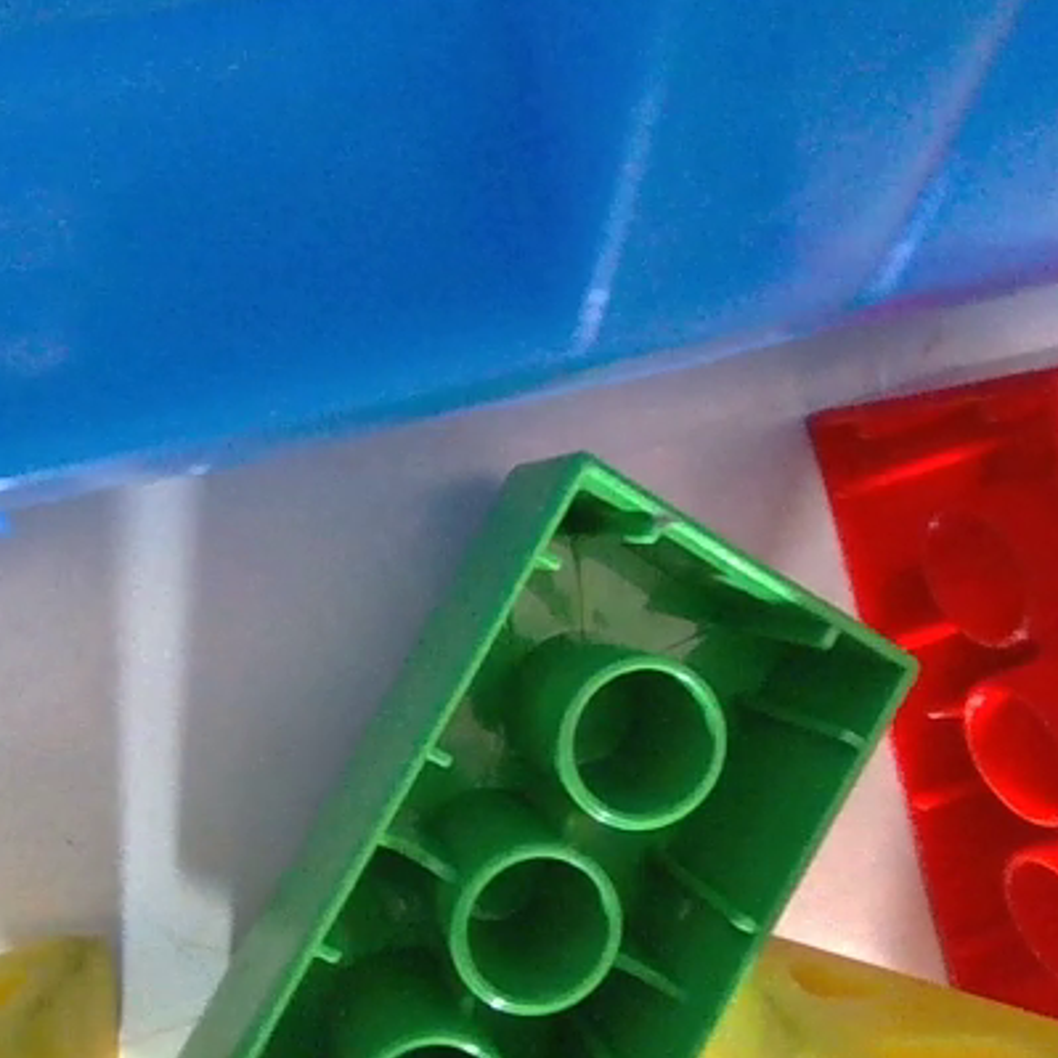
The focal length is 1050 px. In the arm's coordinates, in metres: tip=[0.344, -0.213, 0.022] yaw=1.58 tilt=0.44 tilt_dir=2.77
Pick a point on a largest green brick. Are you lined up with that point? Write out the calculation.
Largest green brick: at (449, 1040)
Spot straight below the gripper: (406, 988)
Gap right in the image ≈ 0.000 m
Gap up in the image ≈ 0.004 m
Image right, in the arm's axes = (cos(yaw), sin(yaw)) = (cos(1.58), sin(1.58)) = (-0.009, 1.000)
Image up, in the arm's axes = (-sin(yaw), cos(yaw)) = (-1.000, -0.009)
Move = gap right * image right + gap up * image up = 0.000 * (-0.009, 1.000) + 0.004 * (-1.000, -0.009) = (-0.004, 0.000) m
Target = tip + move = (0.344, -0.213) + (-0.004, 0.000) = (0.340, -0.213) m
Length of the move = sqrt((-0.004)^2 + 0.000^2) = 0.004 m
Lined up (within 0.02 m)? 0.004 < 0.02, so yes
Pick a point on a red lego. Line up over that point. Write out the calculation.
Red lego: at (1038, 523)
Spot straight below the gripper: (406, 988)
Gap right in the image ≈ 0.044 m
Gap up in the image ≈ 0.041 m
Image right, in the arm's axes = (cos(yaw), sin(yaw)) = (cos(1.58), sin(1.58)) = (-0.009, 1.000)
Image up, in the arm's axes = (-sin(yaw), cos(yaw)) = (-1.000, -0.009)
Move = gap right * image right + gap up * image up = 0.044 * (-0.009, 1.000) + 0.041 * (-1.000, -0.009) = (-0.041, 0.044) m
Target = tip + move = (0.344, -0.213) + (-0.041, 0.044) = (0.303, -0.169) m
Length of the move = sqrt((-0.041)^2 + 0.044^2) = 0.060 m
Lined up to begin with (within 0.02 m)? 0.060 >= 0.02, so no
